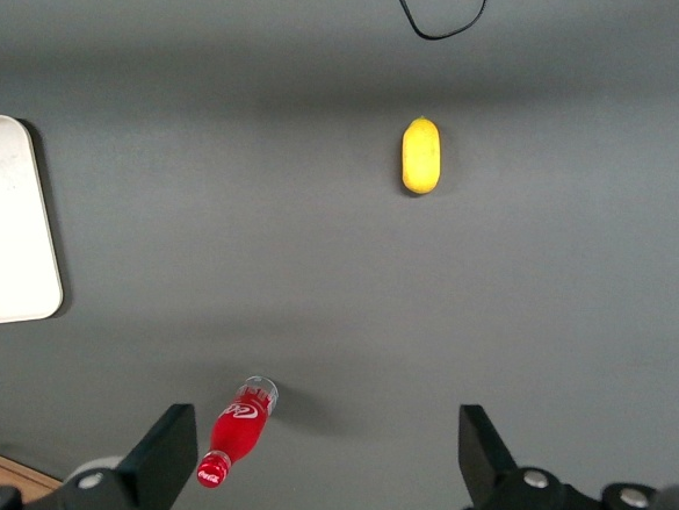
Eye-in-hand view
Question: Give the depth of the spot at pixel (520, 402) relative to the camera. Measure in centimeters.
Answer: Its depth is about 59.8 centimeters.

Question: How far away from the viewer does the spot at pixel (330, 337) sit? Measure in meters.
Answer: 0.598 meters.

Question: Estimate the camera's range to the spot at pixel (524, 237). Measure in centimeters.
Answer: The camera is 56.5 centimeters from the spot at pixel (524, 237).

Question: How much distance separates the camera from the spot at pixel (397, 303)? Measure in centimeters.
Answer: Somewhere near 58.6 centimeters.

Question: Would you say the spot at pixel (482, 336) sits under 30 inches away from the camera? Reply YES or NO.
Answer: YES

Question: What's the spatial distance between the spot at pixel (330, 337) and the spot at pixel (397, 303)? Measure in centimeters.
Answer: Around 9.8 centimeters, point to point.

